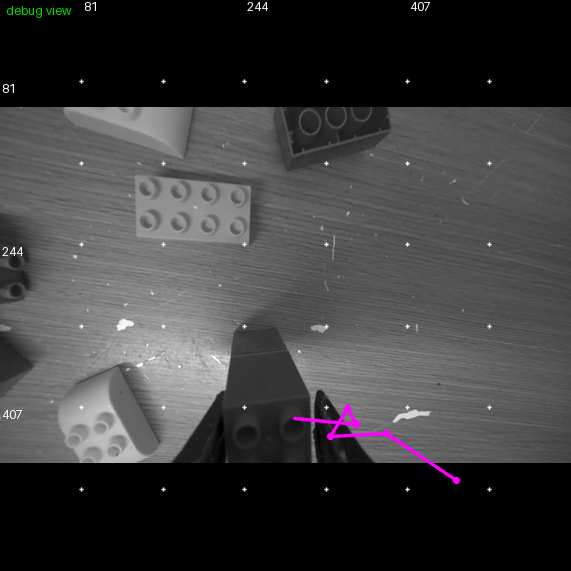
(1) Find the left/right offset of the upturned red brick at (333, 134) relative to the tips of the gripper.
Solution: right: 3.2 centimeters
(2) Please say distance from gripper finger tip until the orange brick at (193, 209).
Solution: about 10.1 centimeters
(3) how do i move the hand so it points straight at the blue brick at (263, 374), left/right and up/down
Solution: left: 0.5 centimeters and up: 2.2 centimeters
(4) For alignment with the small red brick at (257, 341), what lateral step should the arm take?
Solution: left: 1.1 centimeters
